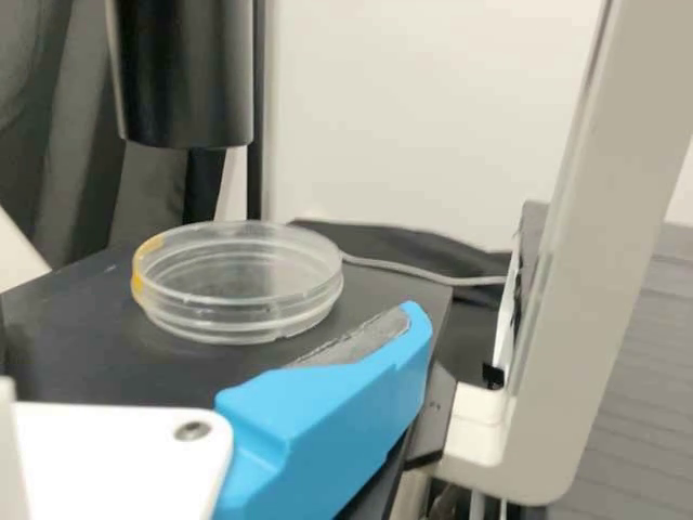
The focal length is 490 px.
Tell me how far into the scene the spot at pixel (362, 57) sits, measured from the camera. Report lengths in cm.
74.2
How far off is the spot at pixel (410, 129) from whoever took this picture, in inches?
29.7
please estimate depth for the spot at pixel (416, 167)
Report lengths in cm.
77.3
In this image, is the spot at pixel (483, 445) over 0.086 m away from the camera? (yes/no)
Yes.
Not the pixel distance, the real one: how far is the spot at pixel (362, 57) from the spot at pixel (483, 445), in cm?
70.4
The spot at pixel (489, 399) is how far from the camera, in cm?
14.9
